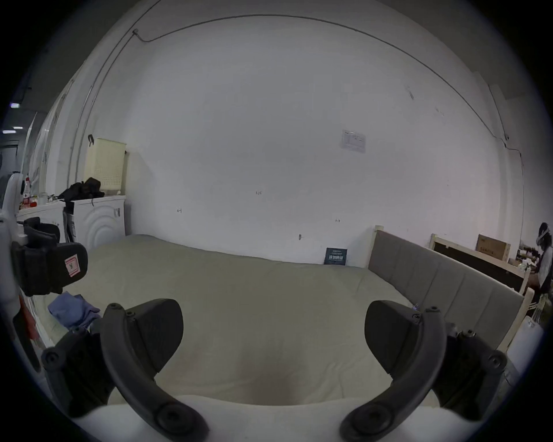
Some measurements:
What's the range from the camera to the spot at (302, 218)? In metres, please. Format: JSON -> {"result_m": 1.174}
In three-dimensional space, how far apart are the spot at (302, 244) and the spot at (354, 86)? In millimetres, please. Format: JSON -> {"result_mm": 1442}
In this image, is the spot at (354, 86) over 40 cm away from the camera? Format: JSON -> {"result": true}
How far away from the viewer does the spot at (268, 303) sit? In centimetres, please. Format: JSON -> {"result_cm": 63.6}
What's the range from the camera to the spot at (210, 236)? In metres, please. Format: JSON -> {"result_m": 1.188}
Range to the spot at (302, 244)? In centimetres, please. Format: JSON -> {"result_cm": 119.9}
